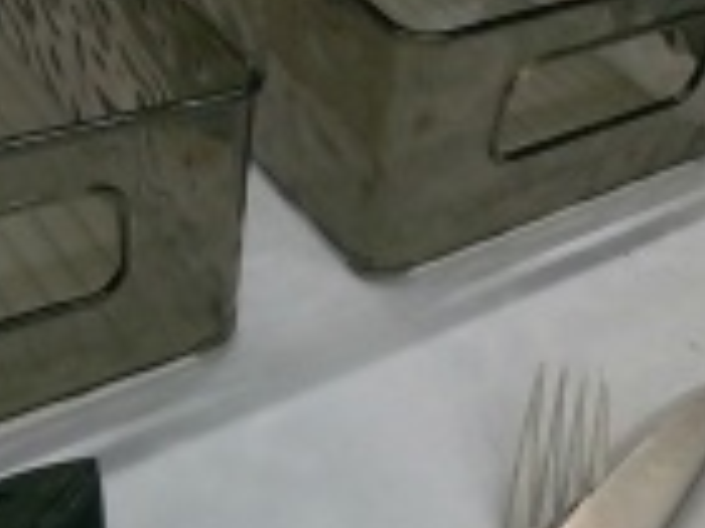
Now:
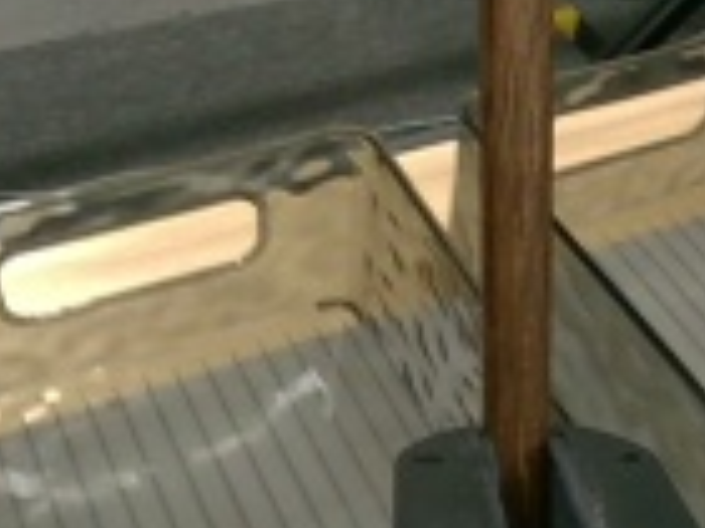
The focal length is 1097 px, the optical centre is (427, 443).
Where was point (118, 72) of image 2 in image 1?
out of view
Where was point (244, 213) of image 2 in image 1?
out of view
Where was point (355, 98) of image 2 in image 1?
hidden
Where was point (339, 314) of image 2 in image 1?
out of view
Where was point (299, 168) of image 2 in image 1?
out of view
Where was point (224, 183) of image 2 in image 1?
out of view
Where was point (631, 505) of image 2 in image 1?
on the gripper
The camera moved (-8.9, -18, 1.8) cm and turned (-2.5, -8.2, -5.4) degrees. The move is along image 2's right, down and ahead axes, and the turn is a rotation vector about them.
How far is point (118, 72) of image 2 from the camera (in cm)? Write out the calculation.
In image 1: out of view, so can't triangulate
Depth ~ 151.4 cm
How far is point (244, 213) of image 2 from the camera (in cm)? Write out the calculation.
In image 1: out of view, so can't triangulate
Depth ~ 33.9 cm
